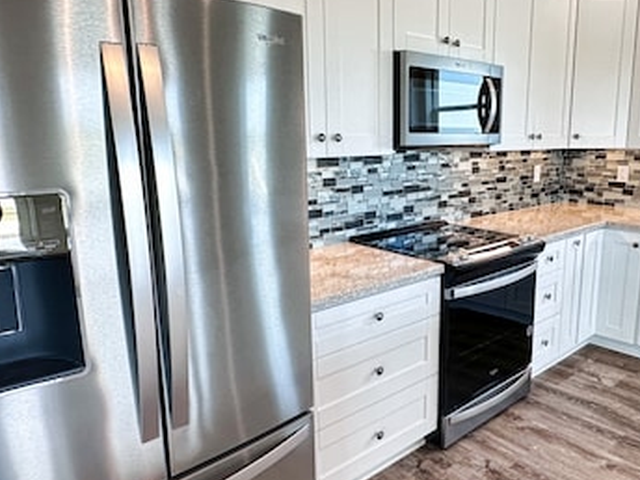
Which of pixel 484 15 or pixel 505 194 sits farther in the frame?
pixel 505 194

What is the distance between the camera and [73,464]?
126 cm

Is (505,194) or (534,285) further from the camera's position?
(505,194)

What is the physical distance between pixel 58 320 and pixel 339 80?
1425 millimetres

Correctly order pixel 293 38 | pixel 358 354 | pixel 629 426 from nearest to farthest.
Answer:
pixel 293 38
pixel 358 354
pixel 629 426

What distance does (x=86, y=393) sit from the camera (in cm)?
125

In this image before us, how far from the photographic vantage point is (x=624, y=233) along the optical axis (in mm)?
3099

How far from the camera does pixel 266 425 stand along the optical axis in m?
1.56

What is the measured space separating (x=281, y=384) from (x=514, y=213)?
8.14ft

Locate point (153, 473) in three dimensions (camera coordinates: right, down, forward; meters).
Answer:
(-0.39, 0.57, 1.37)

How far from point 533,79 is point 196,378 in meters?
2.66

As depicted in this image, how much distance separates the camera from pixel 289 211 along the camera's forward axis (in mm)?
1502

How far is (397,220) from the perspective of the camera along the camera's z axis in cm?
285

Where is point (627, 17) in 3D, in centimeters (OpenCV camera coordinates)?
(200, -145, 318)

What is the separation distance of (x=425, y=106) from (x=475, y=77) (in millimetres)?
417

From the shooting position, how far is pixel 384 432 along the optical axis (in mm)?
2181

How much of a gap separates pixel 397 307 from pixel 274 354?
2.26ft

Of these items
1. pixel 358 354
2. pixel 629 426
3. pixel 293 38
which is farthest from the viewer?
pixel 629 426

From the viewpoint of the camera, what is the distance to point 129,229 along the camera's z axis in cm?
121

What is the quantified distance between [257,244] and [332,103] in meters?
0.97

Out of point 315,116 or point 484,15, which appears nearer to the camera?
point 315,116

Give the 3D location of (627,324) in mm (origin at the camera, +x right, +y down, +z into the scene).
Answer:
(2004, 551, 3183)

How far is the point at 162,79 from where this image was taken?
1223 millimetres
